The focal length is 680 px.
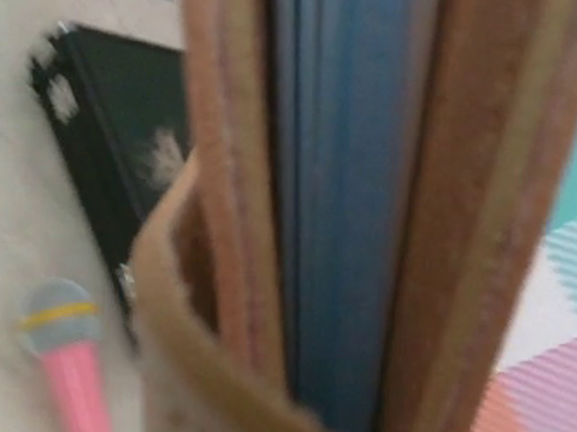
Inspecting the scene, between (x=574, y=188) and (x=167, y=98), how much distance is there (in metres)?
0.362

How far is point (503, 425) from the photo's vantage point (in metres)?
0.575

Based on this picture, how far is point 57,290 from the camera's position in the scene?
0.450m

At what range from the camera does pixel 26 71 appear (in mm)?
603

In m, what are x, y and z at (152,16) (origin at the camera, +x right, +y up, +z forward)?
(-0.158, 0.232, 0.803)

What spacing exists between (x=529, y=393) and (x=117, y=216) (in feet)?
1.218

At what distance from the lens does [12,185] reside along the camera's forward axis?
528mm

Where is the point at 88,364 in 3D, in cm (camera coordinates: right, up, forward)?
(-13.0, -9.7, 44.0)

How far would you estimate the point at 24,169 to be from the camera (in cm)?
54.5

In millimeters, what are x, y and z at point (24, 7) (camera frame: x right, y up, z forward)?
(-246, 195, 646)

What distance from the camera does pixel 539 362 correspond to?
56.2 centimetres

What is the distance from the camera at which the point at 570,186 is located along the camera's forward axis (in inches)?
22.12

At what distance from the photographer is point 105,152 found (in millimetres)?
533

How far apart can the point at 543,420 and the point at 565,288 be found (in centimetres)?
11.3

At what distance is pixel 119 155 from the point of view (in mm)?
531
